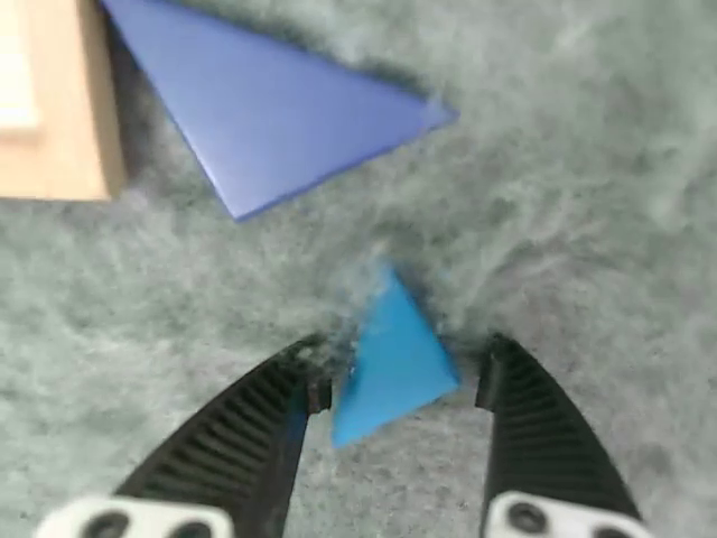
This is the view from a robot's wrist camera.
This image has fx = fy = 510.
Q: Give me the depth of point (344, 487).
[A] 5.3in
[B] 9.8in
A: [A] 5.3in
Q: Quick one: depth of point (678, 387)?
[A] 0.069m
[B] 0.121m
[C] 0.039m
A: [B] 0.121m
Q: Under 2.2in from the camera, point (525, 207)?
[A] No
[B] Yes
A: [A] No
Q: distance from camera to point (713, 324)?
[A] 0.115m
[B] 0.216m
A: [A] 0.115m
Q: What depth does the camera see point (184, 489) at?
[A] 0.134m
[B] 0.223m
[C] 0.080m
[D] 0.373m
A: [C] 0.080m
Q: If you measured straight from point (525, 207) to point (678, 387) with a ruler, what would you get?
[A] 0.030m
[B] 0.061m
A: [B] 0.061m
